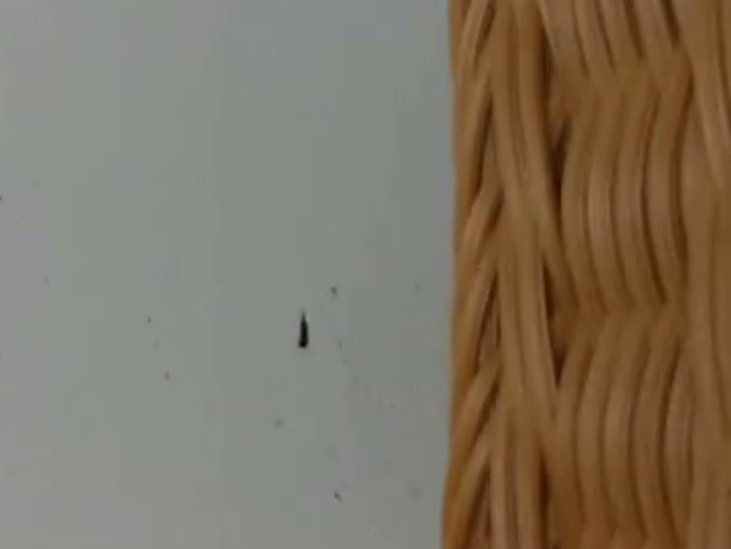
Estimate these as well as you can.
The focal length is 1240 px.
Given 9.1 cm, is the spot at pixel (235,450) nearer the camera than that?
nope

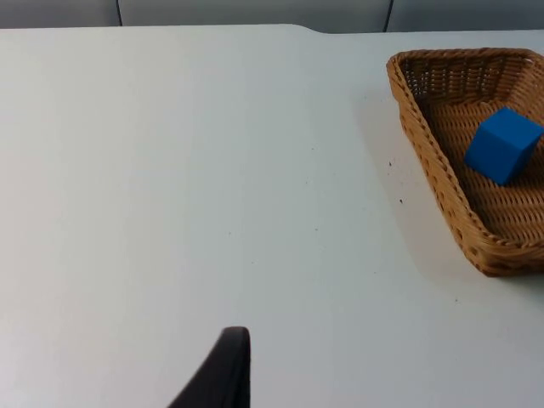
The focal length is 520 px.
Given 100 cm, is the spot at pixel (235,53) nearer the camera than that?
yep

